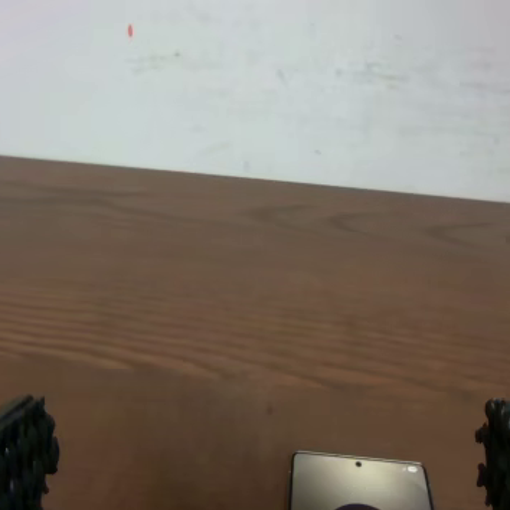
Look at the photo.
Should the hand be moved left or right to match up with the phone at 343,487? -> Right.
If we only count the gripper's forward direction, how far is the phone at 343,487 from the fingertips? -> About 102 mm.
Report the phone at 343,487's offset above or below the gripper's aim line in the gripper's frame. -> Down 149 mm.
